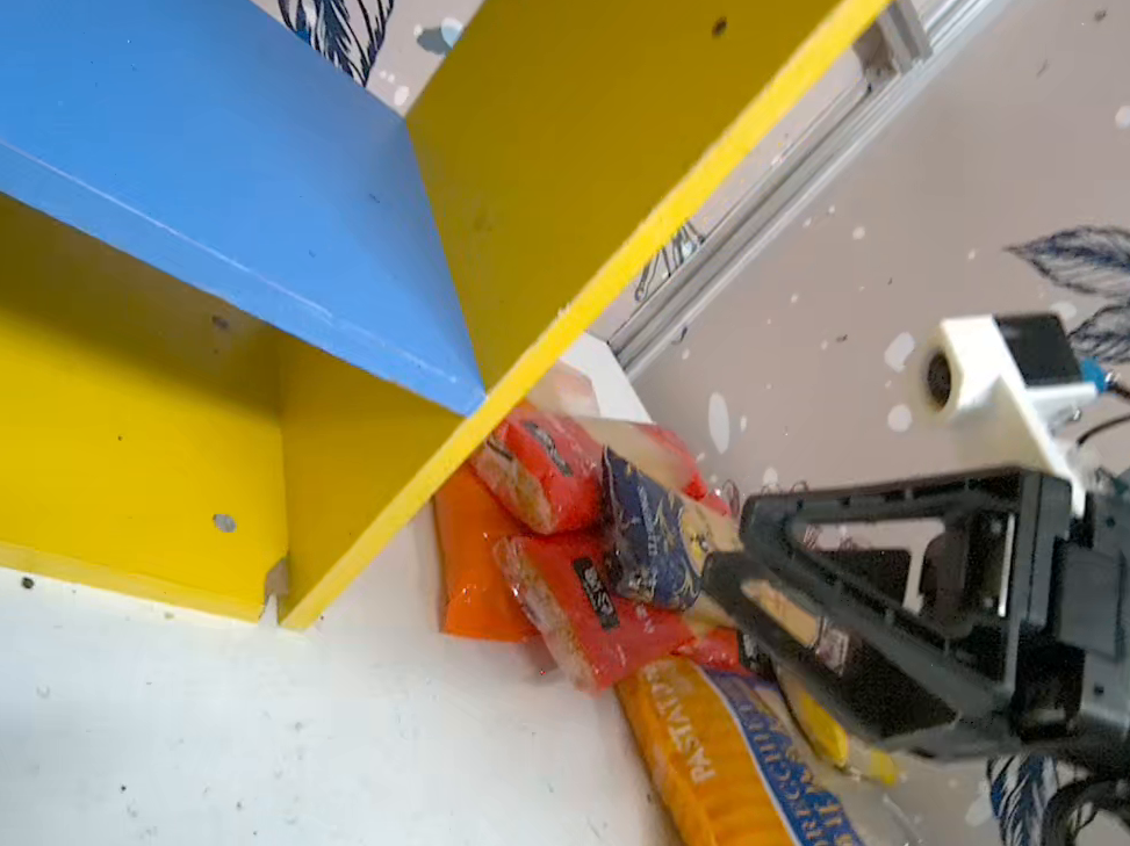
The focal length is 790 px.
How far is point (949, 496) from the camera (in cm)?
22.6
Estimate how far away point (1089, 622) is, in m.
0.207
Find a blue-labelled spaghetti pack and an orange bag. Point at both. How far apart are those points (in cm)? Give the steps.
Blue-labelled spaghetti pack: pixel (799, 840), depth ≈ 41.9 cm
Orange bag: pixel (481, 613), depth ≈ 42.2 cm
Difference across the image ≈ 20.5 cm
Depth difference = 42.2 − 41.9 = 0.3 cm
Distance = √(difference across the image² + depth difference²) = √(20.5² + 0.3²) = 20.5 cm
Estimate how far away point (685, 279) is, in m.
0.918
